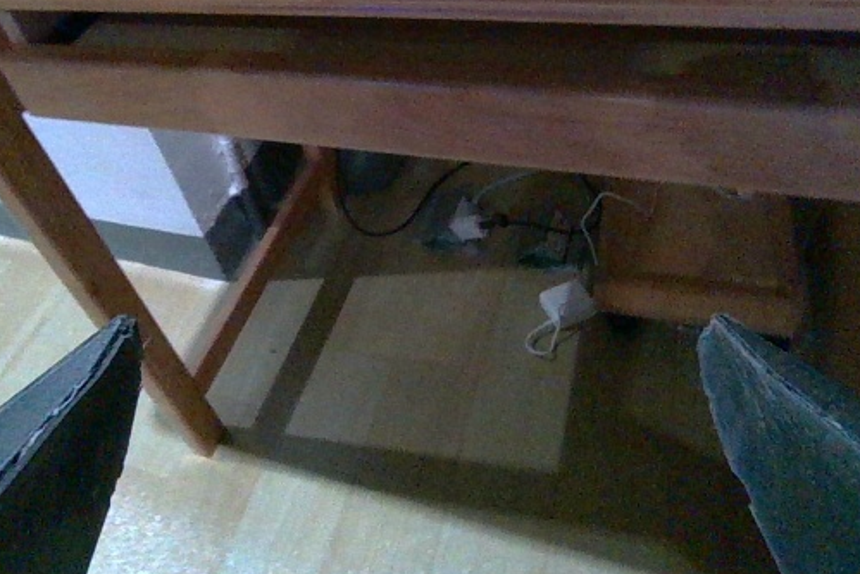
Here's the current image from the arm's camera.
Query: The drawer at (462, 112) within 4 inches of the fingers' ends? Yes or no?
Result: No
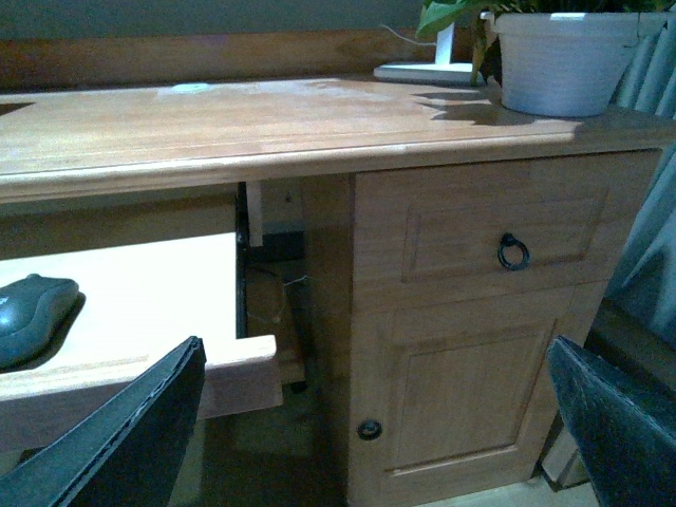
Query: The mouse within 21 inches of the fingers' ends? Yes or no?
Result: Yes
